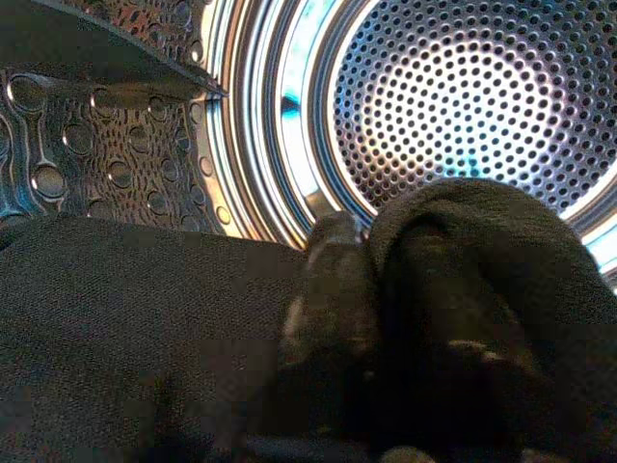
Q1. Which one is more distant from the lens: the surface at 61,413 or the surface at 557,57?
A1. the surface at 557,57

Q2. Is the surface at 247,162 farther from the camera than the surface at 518,274, or is it the other way around?
A2. the surface at 247,162

Q3. Given the surface at 208,316 and the surface at 550,155, return the one closer to the camera.
A3. the surface at 208,316

Q4. The dark garment located at 144,318 and the surface at 212,195: distance? Give it in cm.
A4. around 36.3 cm

Q5. For the surface at 212,195 and the dark garment located at 144,318, whose distance to the camera is larger?
A5. the surface at 212,195

